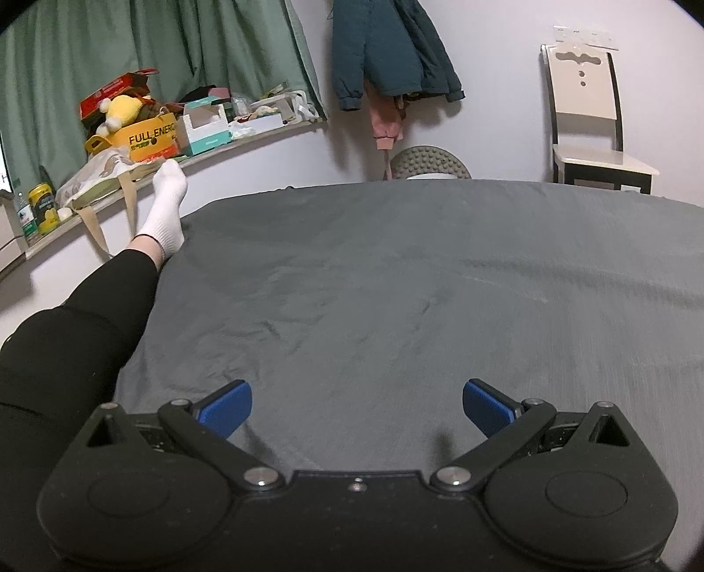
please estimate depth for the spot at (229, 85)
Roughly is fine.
Estimated at 132 centimeters.
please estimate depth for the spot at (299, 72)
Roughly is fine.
Estimated at 118 centimeters.
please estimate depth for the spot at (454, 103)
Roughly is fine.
Estimated at 141 centimeters.
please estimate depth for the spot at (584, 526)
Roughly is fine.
Estimated at 4 centimeters.
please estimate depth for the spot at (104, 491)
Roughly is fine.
Estimated at 4 centimeters.
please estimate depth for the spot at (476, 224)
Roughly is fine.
Estimated at 40 centimeters.
